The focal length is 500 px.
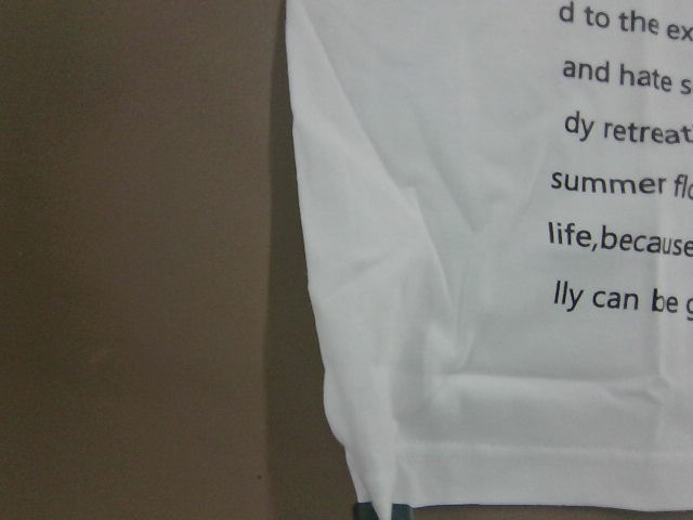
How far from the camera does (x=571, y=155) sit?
0.646 ft

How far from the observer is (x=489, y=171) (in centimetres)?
19.1

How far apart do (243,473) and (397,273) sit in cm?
8.8

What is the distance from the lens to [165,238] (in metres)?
0.175

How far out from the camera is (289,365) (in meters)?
0.178

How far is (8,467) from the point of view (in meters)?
0.164

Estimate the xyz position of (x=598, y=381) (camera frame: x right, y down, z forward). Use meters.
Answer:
(0.096, 0.045, 0.192)

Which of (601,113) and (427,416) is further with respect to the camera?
(601,113)

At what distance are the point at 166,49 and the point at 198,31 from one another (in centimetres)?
1.3

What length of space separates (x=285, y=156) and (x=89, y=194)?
0.068m

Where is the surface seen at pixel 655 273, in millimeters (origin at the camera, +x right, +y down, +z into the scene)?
(120, 4, 196)

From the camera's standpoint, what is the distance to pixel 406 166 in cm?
18.6

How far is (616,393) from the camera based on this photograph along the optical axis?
192 mm

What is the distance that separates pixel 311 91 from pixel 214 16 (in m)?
0.043

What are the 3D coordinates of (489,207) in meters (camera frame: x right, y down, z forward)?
(0.054, -0.021, 0.190)

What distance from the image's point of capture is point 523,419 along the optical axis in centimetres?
18.7

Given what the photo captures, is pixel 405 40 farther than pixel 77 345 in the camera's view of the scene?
Yes

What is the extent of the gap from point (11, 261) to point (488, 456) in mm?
180

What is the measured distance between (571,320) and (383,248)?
79mm

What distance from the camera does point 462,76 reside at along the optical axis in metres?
0.192
